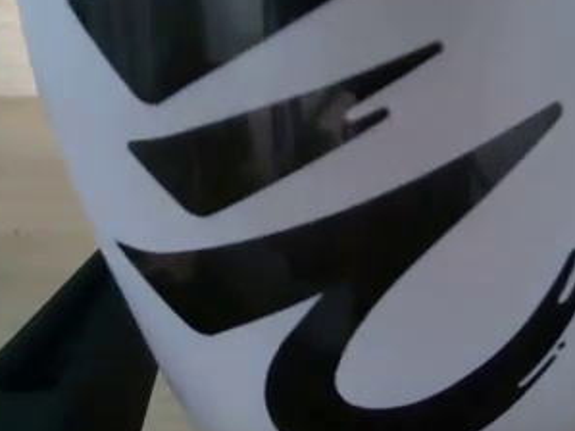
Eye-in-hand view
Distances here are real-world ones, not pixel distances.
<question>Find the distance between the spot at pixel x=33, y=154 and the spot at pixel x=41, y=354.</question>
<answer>37.4 centimeters</answer>
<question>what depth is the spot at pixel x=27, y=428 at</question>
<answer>7.6 centimeters</answer>
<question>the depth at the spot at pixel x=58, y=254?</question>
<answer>32.6 centimeters</answer>
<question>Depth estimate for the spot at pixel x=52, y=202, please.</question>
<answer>37.5 centimeters</answer>
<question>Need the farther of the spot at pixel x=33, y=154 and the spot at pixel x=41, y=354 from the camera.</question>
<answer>the spot at pixel x=33, y=154</answer>
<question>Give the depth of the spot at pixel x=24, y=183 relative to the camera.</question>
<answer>40.2 centimeters</answer>
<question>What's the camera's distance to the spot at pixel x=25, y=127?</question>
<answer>47.7 centimeters</answer>
